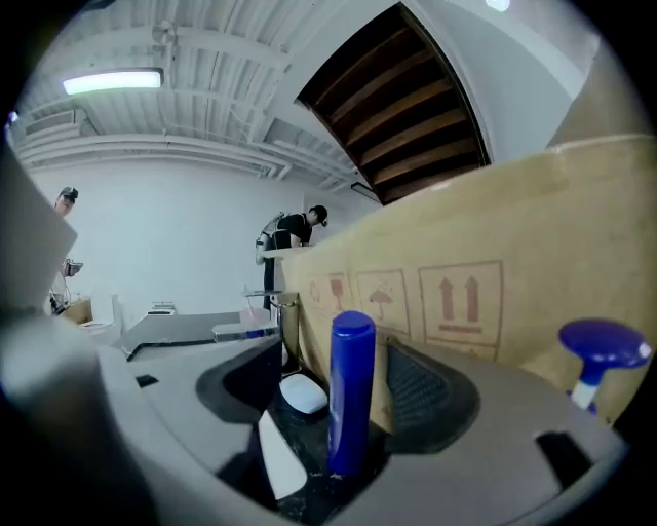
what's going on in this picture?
a fisheye view of a white-walled room with a blue cylindrical container up close, a big cardboard box beside it, and two people in caps in the background.
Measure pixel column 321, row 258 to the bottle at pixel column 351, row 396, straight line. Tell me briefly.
Straight line: 15 centimeters.
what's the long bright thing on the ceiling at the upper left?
a ceiling light
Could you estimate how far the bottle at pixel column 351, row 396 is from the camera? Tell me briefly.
9 centimeters from the camera.
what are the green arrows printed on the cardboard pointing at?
the arrows are red, not green, and they point up
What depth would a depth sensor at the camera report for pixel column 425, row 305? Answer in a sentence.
I'd say 9 centimeters.
